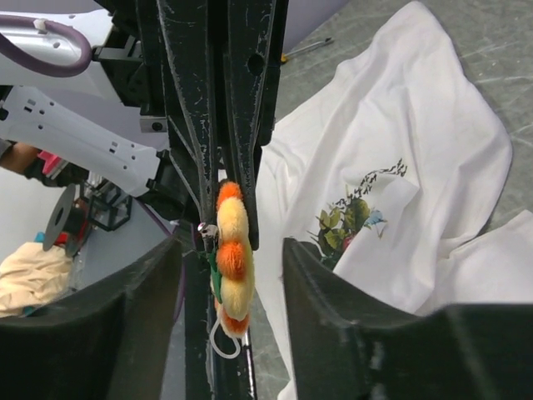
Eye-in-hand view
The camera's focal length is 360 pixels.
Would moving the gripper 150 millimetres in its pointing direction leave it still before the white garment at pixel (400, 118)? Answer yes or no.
Yes
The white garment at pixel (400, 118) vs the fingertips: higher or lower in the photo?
Higher
